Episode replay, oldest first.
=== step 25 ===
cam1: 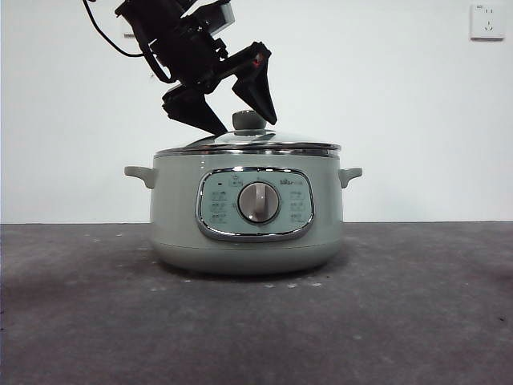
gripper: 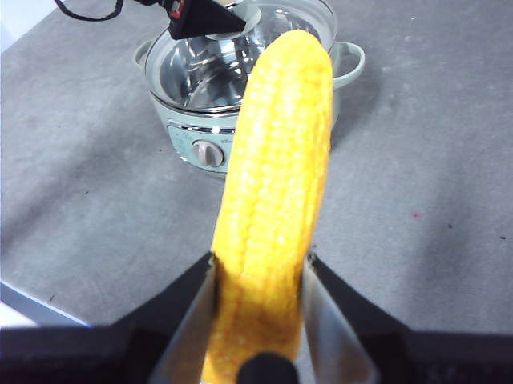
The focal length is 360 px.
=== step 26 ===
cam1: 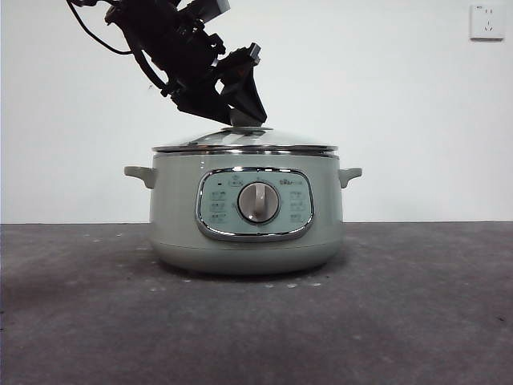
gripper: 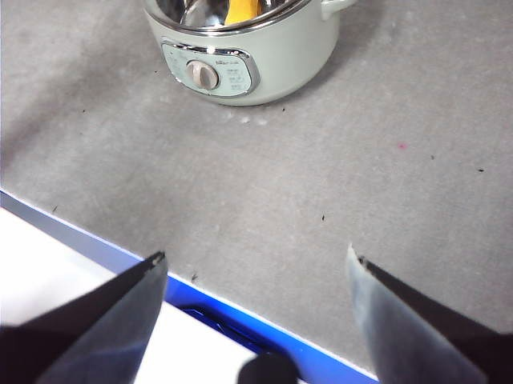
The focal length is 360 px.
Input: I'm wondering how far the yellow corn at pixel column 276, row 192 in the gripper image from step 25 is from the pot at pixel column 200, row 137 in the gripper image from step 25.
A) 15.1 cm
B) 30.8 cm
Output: B
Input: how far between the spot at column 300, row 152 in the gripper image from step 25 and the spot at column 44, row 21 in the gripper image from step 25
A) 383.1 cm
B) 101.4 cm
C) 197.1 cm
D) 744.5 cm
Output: B
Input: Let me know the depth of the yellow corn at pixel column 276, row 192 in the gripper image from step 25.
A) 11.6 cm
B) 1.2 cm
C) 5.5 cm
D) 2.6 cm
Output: A
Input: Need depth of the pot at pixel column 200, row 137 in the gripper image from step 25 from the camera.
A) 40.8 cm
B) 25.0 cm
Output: A
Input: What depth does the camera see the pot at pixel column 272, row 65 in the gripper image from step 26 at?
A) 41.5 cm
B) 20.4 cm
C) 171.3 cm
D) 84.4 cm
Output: A
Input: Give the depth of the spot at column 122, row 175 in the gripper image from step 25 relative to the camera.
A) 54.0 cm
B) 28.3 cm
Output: A
